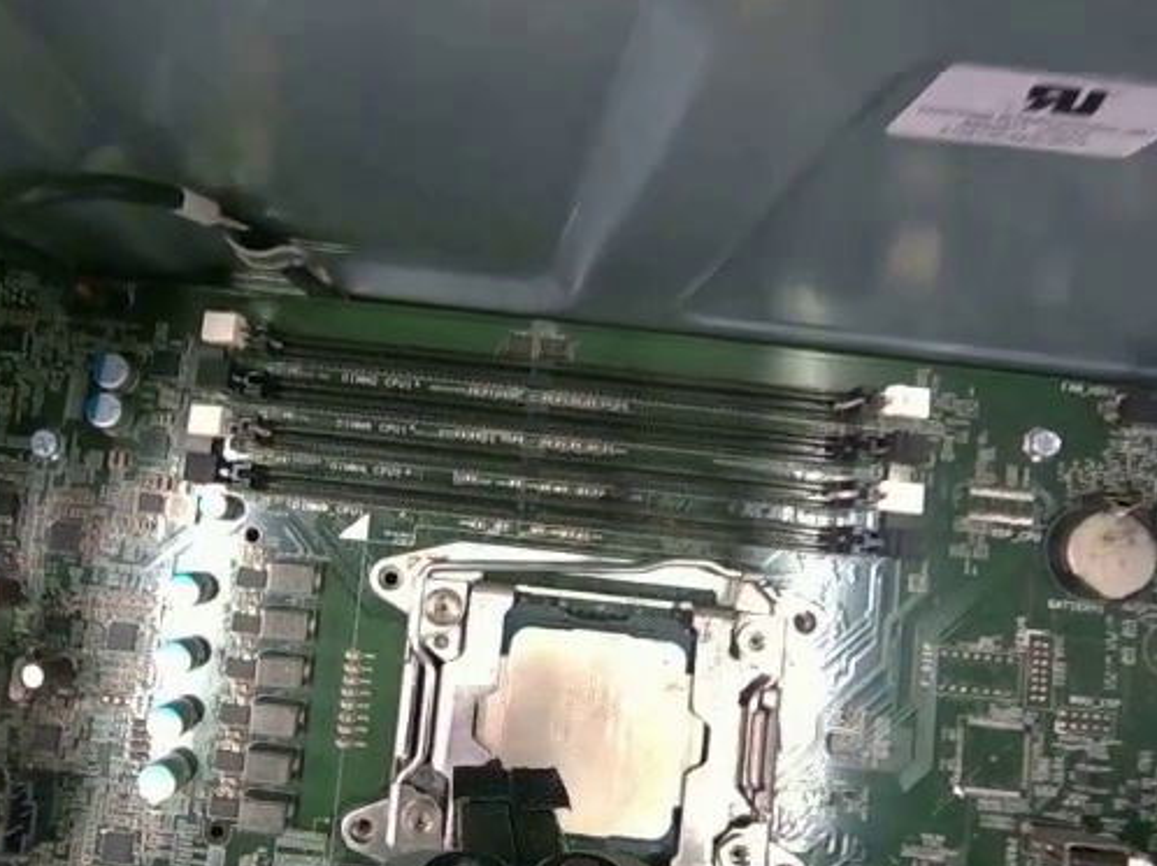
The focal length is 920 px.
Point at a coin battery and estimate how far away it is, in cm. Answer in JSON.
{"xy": [1102, 549], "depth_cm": 20.6}
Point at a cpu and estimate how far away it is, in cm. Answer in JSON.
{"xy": [598, 718], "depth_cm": 20.0}
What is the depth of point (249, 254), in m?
0.195
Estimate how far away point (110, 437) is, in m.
0.214
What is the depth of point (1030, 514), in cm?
21.3
